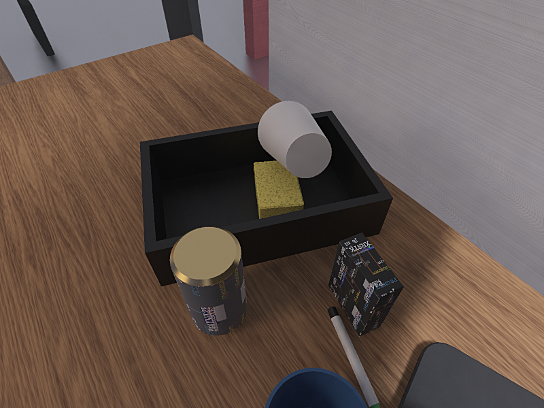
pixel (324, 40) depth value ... 89.8 centimeters
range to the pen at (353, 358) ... 36.4 centimeters
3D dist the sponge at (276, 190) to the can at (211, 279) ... 21.0 centimeters
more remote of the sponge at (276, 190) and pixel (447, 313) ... The sponge at (276, 190)
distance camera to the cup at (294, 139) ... 42.1 centimeters
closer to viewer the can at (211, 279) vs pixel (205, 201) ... The can at (211, 279)
